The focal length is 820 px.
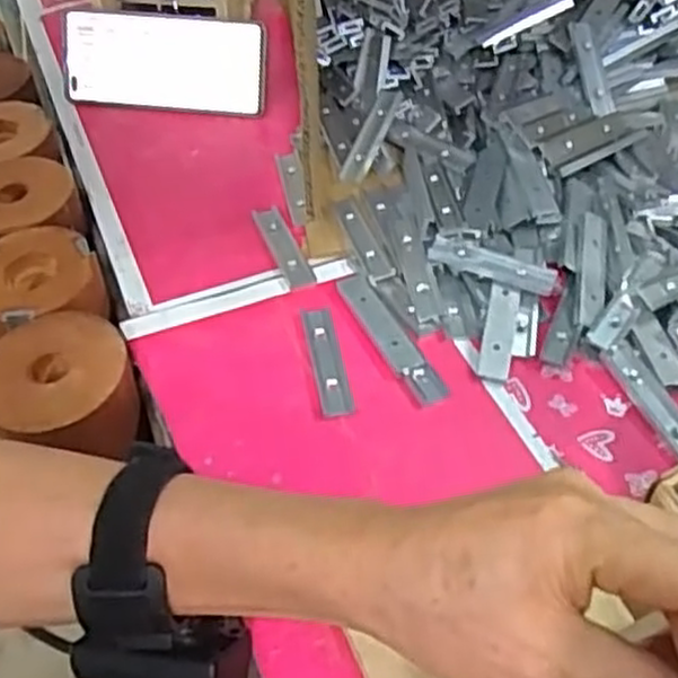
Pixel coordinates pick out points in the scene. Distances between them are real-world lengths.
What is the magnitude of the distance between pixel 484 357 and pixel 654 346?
99 millimetres

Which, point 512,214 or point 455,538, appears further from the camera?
point 512,214

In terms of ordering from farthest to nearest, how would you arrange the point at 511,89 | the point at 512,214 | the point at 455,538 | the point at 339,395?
the point at 511,89
the point at 512,214
the point at 339,395
the point at 455,538

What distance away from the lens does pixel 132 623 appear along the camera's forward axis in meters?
0.318

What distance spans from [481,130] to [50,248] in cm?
30.5

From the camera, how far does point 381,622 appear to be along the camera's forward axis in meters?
0.289

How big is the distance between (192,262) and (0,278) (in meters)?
0.116

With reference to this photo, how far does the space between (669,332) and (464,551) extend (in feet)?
0.878

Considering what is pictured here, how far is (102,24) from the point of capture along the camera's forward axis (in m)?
0.624

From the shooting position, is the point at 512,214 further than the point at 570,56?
No

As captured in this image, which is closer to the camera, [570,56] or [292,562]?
[292,562]

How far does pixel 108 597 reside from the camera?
317 millimetres

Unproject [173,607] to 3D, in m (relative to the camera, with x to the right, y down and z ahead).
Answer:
(-0.061, 0.098, 0.321)

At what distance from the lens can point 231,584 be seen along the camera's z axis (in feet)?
1.017

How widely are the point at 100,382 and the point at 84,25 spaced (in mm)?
335

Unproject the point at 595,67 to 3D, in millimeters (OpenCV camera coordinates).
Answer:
(197, -208, 606)

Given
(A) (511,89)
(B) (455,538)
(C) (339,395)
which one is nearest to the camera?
(B) (455,538)

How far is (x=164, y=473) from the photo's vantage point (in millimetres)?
336

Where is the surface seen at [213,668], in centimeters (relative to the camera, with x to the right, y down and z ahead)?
(-4.9, 12.7, 34.2)

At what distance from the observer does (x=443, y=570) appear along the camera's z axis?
0.905 ft

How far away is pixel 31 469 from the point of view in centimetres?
33.2

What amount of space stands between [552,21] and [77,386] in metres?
0.457

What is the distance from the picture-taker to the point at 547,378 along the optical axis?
1.582 feet
